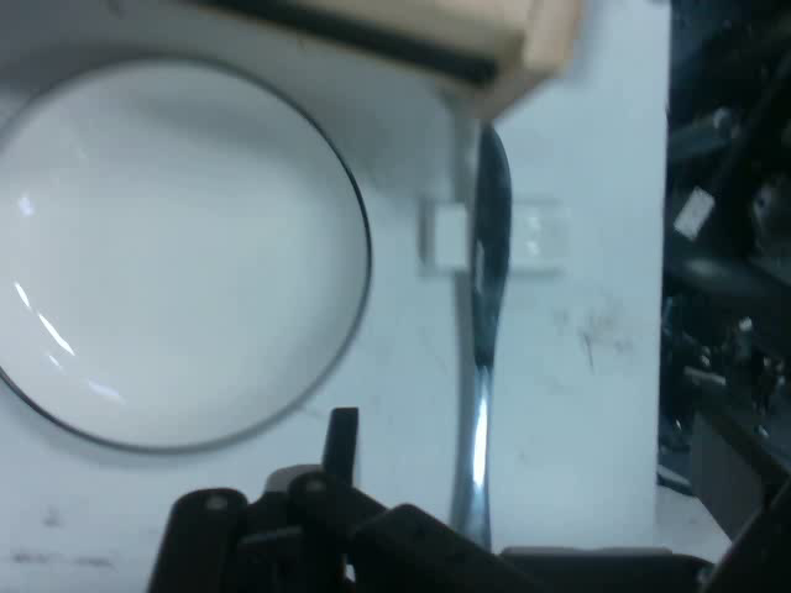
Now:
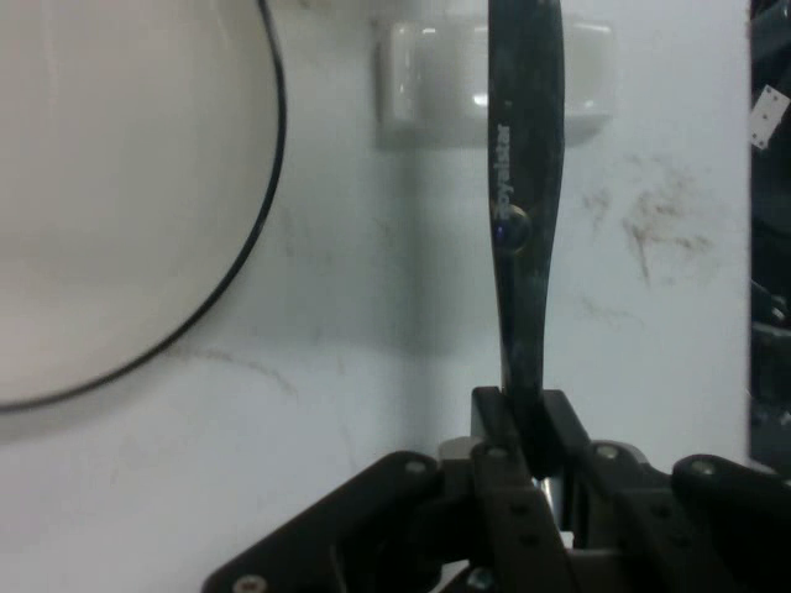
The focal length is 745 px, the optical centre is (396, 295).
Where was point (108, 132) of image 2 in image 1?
[251, 266]
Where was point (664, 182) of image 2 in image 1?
[605, 304]
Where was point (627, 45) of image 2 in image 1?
[583, 216]
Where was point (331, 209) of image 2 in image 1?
[390, 316]
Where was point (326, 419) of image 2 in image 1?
[380, 453]
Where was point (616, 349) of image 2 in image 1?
[570, 412]
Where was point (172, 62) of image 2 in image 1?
[295, 223]
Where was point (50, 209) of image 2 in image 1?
[212, 314]
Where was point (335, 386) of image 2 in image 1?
[387, 431]
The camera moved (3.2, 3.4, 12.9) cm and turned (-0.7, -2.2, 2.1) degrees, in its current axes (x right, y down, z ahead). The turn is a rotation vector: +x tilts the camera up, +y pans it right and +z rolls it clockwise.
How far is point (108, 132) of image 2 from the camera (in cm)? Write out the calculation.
Same point in image 1: (251, 266)
Lens distortion: small
Without the rotation = (251, 266) rotated by (0.7, 2.2, -2.1) degrees = (279, 262)
Parallax in x = 279 - 108 = 171 px
Pixels from centre = 279 - 396 = -117 px
Depth = (focal length * move right - pixels from centre * move ahead) / parallax = (745 * 3.2 - (-117) * 12.9) / 171 = (2384 - (-1509.3)) / 171 = 3893.3 / 171 = 22.8 cm
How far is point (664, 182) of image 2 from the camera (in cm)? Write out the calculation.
Same point in image 1: (605, 304)
Lens distortion: small
Without the rotation = (605, 304) rotated by (0.7, 2.2, -2.1) degrees = (636, 287)
Parallax in y = 287 - 182 = 105 px
Pixels from centre = 287 - 295 = -8 px
Depth = (focal length * move down - pixels from centre * move ahead) / parallax = (745 * 3.4 - (-8) * 12.9) / 105 = (2533 - (-103.2)) / 105 = 2636.2 / 105 = 25.1 cm
